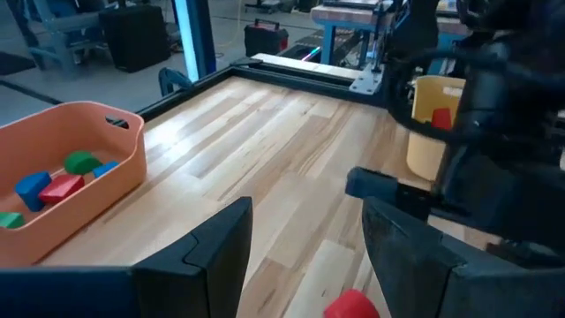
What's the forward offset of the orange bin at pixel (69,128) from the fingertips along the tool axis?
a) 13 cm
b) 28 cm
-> b
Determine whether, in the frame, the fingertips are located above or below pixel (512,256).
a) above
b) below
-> a
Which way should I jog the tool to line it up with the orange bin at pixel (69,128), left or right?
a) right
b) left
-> b
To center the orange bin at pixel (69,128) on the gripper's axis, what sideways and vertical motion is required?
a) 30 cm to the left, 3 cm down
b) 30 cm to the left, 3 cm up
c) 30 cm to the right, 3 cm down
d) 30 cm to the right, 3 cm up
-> a
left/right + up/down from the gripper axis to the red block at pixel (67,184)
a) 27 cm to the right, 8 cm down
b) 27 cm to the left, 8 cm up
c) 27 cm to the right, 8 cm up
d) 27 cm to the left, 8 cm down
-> d
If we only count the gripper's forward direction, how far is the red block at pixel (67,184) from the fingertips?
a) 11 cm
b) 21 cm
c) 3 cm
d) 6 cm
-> b
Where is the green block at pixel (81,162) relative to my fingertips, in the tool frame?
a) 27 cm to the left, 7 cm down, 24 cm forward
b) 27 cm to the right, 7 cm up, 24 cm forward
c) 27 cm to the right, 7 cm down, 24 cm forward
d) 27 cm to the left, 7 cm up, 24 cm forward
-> a
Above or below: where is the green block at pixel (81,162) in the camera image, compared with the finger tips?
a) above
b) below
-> a
